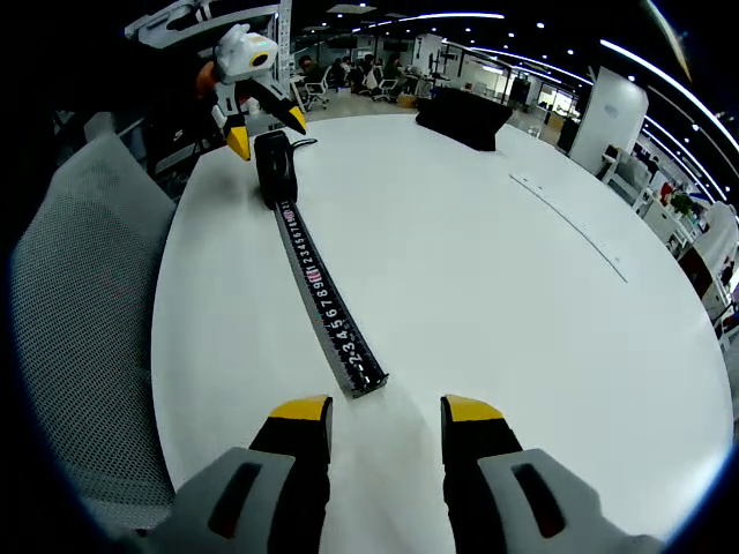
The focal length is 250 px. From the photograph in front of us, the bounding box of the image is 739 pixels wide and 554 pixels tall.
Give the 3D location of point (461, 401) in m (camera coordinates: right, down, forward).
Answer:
(0.036, 0.051, 0.094)

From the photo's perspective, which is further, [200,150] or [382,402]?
[200,150]

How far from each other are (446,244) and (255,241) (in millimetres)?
203

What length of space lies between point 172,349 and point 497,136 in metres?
0.889

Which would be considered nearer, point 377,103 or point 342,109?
point 342,109

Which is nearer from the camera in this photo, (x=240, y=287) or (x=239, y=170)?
(x=240, y=287)

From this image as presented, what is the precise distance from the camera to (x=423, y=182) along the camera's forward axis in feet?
1.091

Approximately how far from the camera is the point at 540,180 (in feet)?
1.379

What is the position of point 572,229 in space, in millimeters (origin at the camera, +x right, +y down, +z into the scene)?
(325, -92, 311)

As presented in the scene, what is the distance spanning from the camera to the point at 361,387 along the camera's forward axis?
0.453ft

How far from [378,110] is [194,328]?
13.323 feet

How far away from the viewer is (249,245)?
9.14 inches

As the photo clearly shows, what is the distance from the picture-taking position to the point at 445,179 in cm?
34.8

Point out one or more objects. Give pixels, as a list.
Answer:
- mesh chair [87, 300]

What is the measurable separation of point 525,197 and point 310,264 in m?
0.369

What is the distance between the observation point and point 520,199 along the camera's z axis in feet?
1.121

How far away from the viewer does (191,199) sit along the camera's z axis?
298 millimetres

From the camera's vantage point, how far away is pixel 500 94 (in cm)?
389.6
